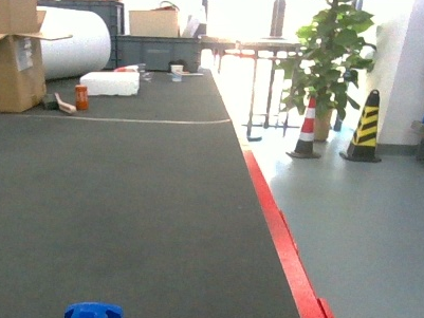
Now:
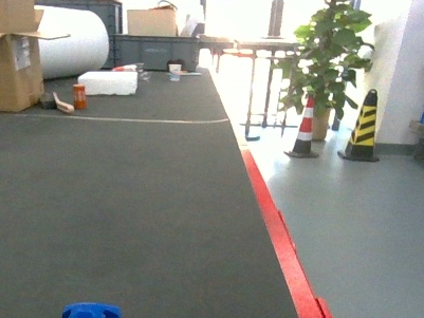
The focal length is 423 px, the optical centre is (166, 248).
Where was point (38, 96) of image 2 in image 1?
[40, 97]
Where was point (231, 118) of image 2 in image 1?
[232, 119]
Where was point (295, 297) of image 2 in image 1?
[297, 297]
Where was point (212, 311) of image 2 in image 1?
[213, 311]
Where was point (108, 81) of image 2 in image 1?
[110, 82]
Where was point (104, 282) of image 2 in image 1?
[106, 282]
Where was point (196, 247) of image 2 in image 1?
[197, 248]
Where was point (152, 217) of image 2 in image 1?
[154, 217]
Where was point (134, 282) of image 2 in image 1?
[136, 282]
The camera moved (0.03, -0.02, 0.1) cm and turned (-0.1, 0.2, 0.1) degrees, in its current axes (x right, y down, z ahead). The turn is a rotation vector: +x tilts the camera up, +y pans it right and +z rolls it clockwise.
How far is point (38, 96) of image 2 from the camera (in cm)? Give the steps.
Same point in image 1: (40, 97)
Lens distortion: small
Without the rotation = (40, 97) rotated by (0.1, -0.2, -0.1) degrees = (38, 96)
Parallax in x = 38 - 38 = 0 px, too small to triangulate
Depth by eye ~ 159.7 cm
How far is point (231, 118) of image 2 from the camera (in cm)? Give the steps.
Same point in image 1: (232, 119)
Lens distortion: small
Without the rotation = (232, 119) rotated by (0.1, -0.2, -0.1) degrees = (230, 118)
Parallax in x = 230 - 231 = -1 px, too small to triangulate
Depth by eye ~ 140.5 cm
